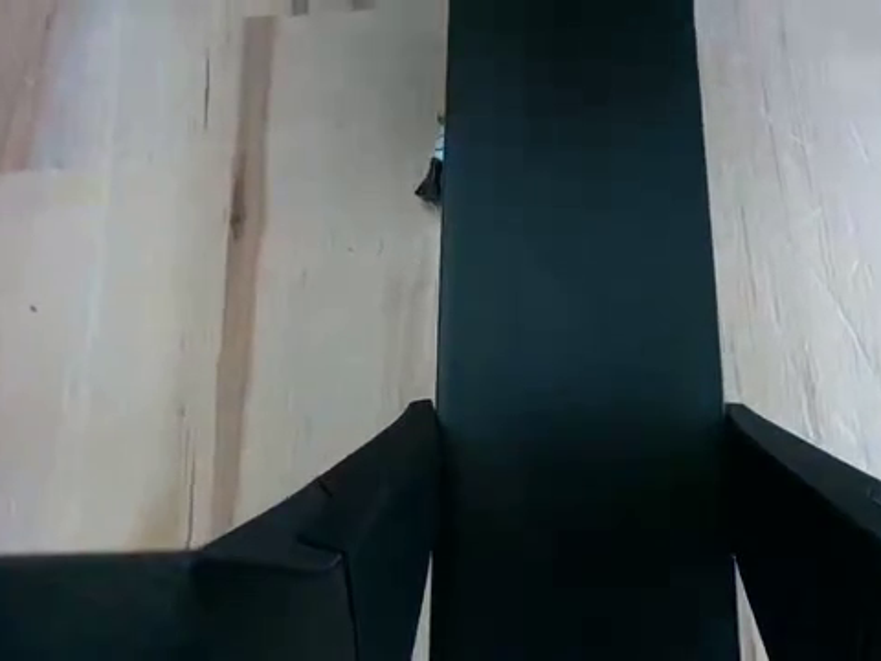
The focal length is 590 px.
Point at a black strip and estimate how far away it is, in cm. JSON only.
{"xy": [586, 562], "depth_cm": 9.2}
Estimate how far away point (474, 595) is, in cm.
9.0
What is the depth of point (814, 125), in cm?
16.3
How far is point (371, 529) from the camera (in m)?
0.065
